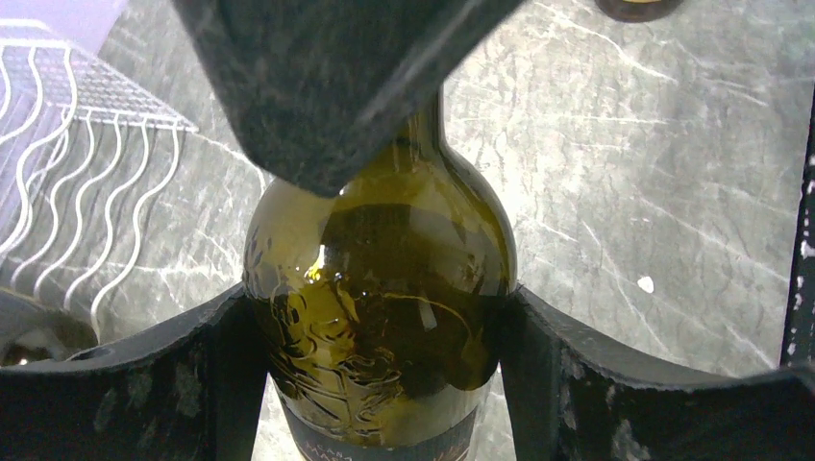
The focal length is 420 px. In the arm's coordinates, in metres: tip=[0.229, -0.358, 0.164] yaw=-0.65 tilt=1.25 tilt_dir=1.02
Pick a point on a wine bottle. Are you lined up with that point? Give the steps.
Wine bottle: pixel (381, 264)
Going straight down, the gripper lands at: (389, 281)
Gap right in the image ≈ 0.020 m
Gap up in the image ≈ -0.013 m, after correcting for the viewing angle (in raw pixels, the point is above the landing spot)
Image right, in the arm's axes = (cos(yaw), sin(yaw)) = (cos(-0.65), sin(-0.65)) = (0.796, -0.605)
Image up, in the arm's axes = (-sin(yaw), cos(yaw)) = (0.605, 0.796)
Move = gap right * image right + gap up * image up = 0.020 * (0.796, -0.605) + (-0.013) * (0.605, 0.796) = (0.008, -0.022) m
New position = tip + move = (0.229, -0.358) + (0.008, -0.022) = (0.237, -0.380) m
Distance to move = sqrt(0.008^2 + (-0.022)^2) = 0.023 m
Lined up (within 0.02 m)? 0.023 >= 0.02, so no
